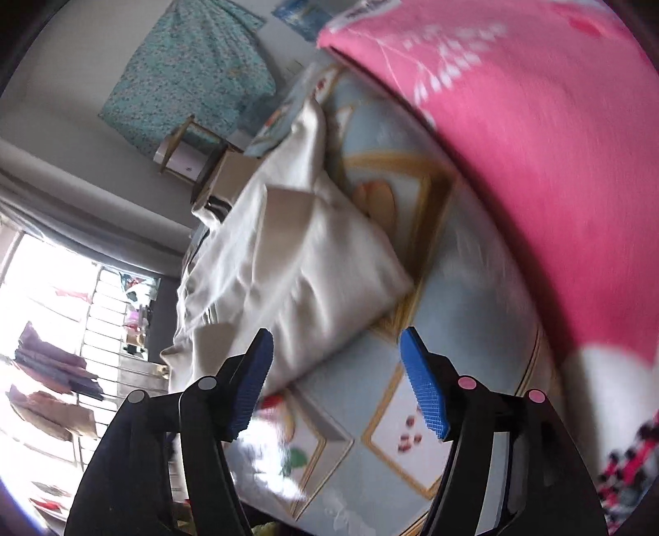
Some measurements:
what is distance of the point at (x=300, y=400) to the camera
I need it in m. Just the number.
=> 0.192
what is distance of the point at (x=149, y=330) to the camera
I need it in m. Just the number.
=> 1.241
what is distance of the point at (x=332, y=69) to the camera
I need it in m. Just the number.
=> 0.315
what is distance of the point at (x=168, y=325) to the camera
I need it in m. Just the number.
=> 1.347
